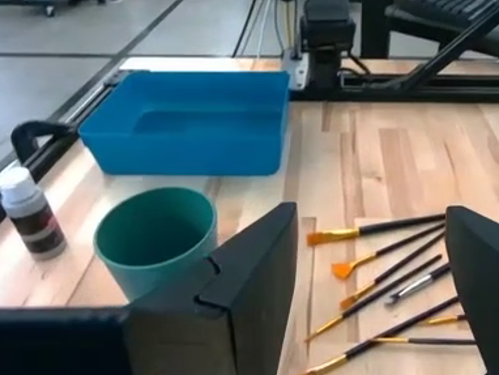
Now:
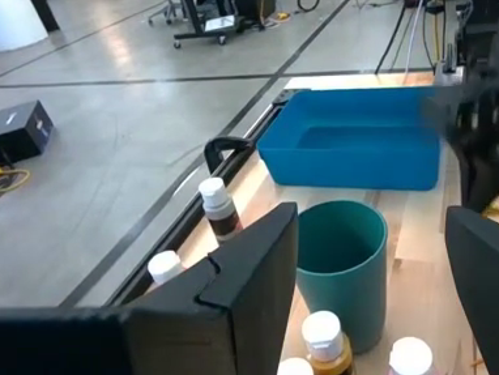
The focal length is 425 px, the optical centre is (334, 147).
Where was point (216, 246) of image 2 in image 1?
[25, 248]
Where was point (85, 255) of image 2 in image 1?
out of view
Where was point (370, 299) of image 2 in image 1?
hidden
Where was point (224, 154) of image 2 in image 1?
[39, 141]
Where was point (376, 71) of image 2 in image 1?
[232, 56]
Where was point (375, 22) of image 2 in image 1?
[231, 6]
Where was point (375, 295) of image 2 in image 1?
hidden
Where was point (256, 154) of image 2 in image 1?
[80, 141]
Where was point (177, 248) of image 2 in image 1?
out of view
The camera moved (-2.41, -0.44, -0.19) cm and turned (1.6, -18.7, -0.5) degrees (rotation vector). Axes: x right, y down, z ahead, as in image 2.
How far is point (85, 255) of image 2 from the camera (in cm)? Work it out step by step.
Match in image 1: out of view, so can't triangulate
Depth by eye ≈ 189.2 cm
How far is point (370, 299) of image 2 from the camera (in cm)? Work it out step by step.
Match in image 1: hidden, so can't triangulate
Depth by eye ≈ 33.5 cm
